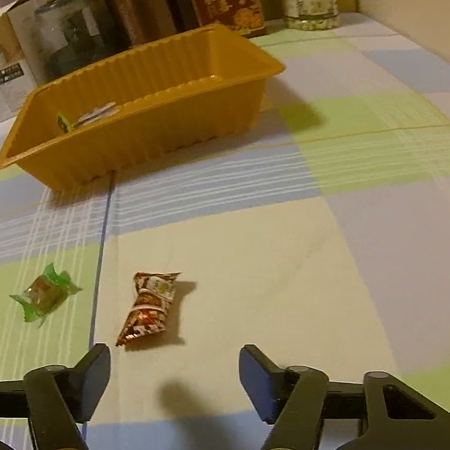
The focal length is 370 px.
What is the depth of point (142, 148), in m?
0.331
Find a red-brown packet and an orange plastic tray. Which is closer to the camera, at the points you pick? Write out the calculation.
Red-brown packet: at (149, 313), depth: about 21.2 cm
Orange plastic tray: at (211, 66), depth: about 43.2 cm
Depths: 21.2 < 43.2
Closer to the camera: red-brown packet
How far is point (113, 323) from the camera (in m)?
0.234
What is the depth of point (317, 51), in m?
0.433
